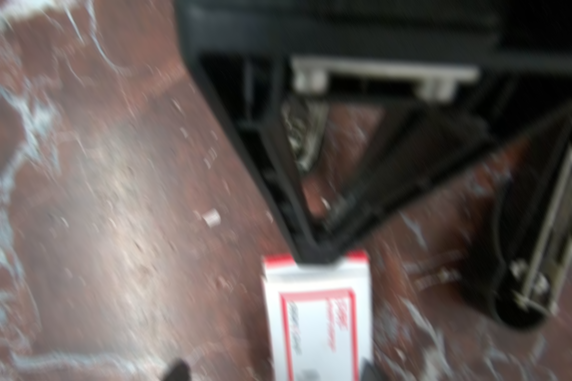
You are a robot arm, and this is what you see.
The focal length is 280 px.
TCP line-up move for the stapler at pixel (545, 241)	11.8 cm right, 2.5 cm up
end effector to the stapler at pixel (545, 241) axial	3.8 cm
